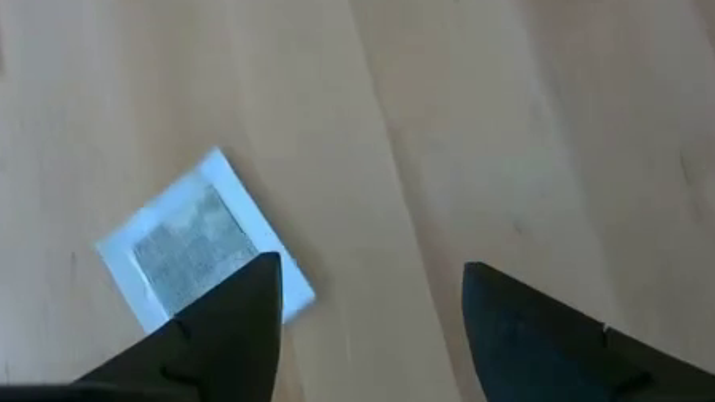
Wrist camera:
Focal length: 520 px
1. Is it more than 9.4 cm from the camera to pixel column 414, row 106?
Yes
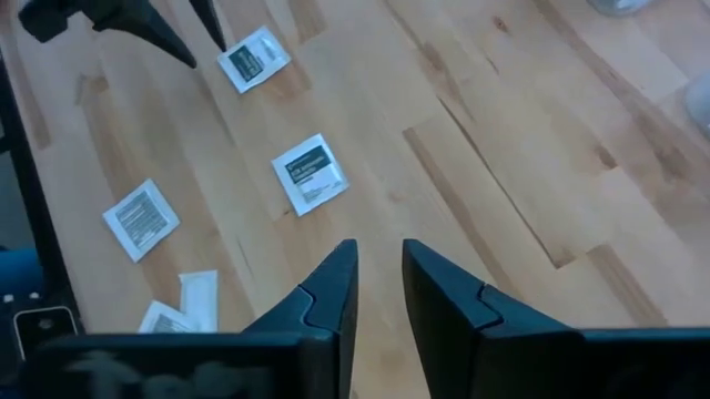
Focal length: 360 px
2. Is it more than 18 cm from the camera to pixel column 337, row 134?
Yes
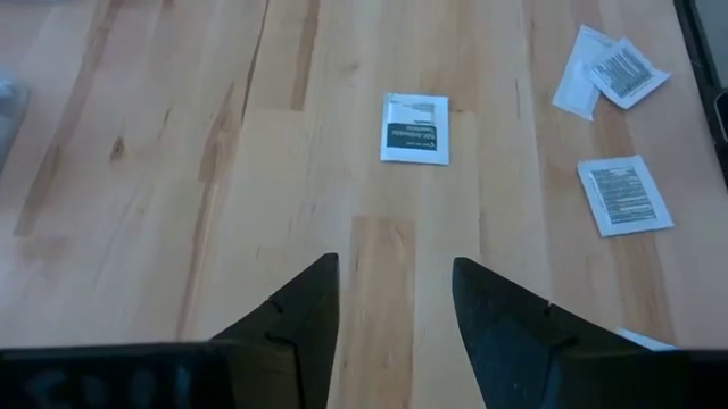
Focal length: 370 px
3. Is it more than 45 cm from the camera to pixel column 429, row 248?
No
